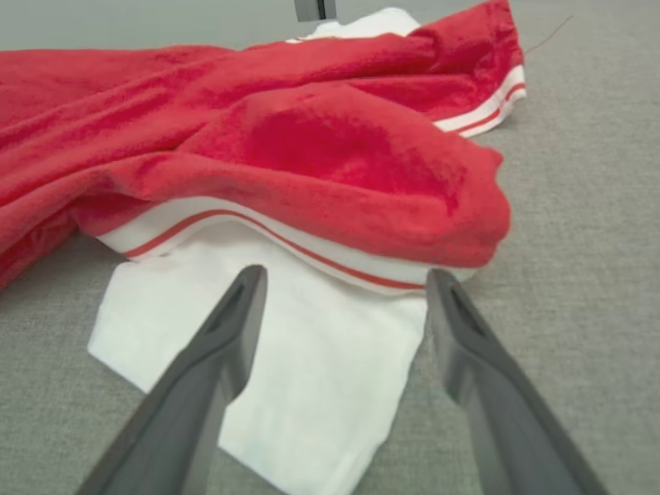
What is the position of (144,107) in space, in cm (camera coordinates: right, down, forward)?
(-11.0, -8.4, 24.9)

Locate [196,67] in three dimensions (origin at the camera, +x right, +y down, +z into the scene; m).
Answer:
(-0.082, -0.110, 0.254)

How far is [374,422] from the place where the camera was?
0.123m

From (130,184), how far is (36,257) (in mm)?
66

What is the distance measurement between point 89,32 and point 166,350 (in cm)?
77.8

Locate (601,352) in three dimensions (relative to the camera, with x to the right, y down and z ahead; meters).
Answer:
(0.089, 0.034, 0.126)

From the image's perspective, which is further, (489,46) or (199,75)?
(199,75)

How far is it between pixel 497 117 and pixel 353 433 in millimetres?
163

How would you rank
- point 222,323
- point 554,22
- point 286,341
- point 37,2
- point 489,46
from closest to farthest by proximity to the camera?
point 222,323 → point 286,341 → point 489,46 → point 554,22 → point 37,2

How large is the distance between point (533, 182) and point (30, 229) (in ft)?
0.678

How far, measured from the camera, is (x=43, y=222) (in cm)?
16.3

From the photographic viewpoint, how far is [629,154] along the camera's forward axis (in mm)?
179

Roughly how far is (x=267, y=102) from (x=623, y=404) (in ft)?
0.533

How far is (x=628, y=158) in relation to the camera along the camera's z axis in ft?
0.582

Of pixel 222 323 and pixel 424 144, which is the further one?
pixel 424 144

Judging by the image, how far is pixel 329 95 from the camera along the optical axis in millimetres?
154

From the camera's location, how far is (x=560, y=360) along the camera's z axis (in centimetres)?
12.7

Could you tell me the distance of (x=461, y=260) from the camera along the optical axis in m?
0.125

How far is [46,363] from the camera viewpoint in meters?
0.153

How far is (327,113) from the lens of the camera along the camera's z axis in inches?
5.91

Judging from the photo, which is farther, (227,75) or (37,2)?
(37,2)

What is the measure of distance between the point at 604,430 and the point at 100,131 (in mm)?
277

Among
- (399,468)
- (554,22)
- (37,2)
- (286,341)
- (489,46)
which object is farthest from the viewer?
(37,2)
